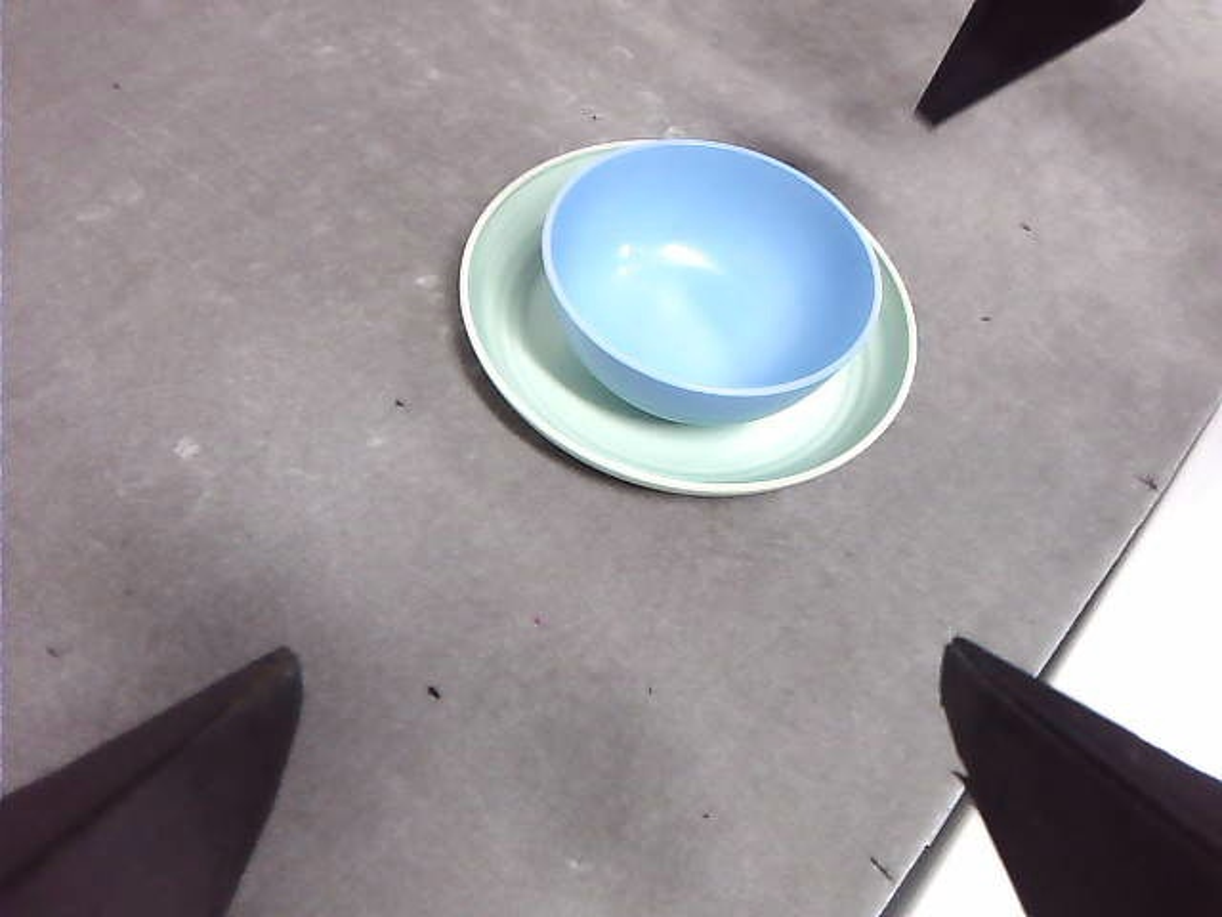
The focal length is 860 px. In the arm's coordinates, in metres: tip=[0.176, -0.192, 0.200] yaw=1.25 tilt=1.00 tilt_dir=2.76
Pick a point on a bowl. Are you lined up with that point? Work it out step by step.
Bowl: at (707, 277)
Where the gripper would land, going straight down: (572, 905)
Gap right in the picture ≈ 0.052 m
Gap up in the picture ≈ 0.259 m
Picture right, in the arm's axes = (cos(yaw), sin(yaw)) = (cos(1.25), sin(1.25)) = (0.315, 0.949)
Picture up, in the arm's axes = (-sin(yaw), cos(yaw)) = (-0.949, 0.315)
Move = gap right · picture right + gap up · picture up = 0.052 · (0.315, 0.949) + 0.259 · (-0.949, 0.315) = (-0.229, 0.131) m
Target = tip + move = (0.176, -0.192) + (-0.229, 0.131) = (-0.053, -0.061) m
Length of the move = √((-0.229)² + 0.131²) = 0.264 m
Lined up (within 0.02 m)? 0.264 ≥ 0.02, so no
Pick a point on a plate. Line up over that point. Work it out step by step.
Plate: at (526, 352)
Where the gripper would land, going straight down: (572, 905)
Gap right in the picture ≈ -0.029 m
Gap up in the picture ≈ 0.204 m
Picture right, in the arm's axes = (cos(yaw), sin(yaw)) = (cos(1.25), sin(1.25)) = (0.315, 0.949)
Picture up, in the arm's axes = (-sin(yaw), cos(yaw)) = (-0.949, 0.315)
Move = gap right · picture right + gap up · picture up = -0.029 · (0.315, 0.949) + 0.204 · (-0.949, 0.315) = (-0.203, 0.037) m
Target = tip + move = (0.176, -0.192) + (-0.203, 0.037) = (-0.027, -0.155) m
Length of the move = √((-0.203)² + 0.037²) = 0.206 m
Lined up already (within 0.02 m)? 0.206 ≥ 0.02, so no
